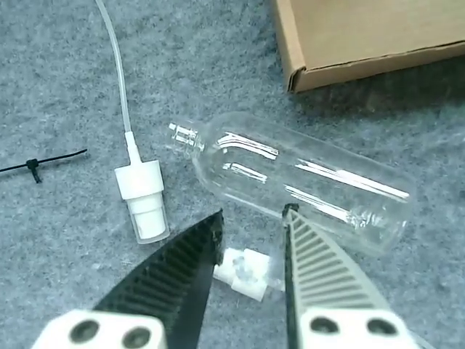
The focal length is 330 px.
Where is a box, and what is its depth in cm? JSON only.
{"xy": [333, 41], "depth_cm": 16.4}
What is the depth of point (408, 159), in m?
0.165
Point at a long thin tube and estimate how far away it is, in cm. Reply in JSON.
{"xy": [120, 69], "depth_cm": 17.0}
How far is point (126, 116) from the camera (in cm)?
17.4
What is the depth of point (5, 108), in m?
0.190
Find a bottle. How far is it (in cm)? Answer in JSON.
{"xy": [256, 163], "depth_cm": 17.4}
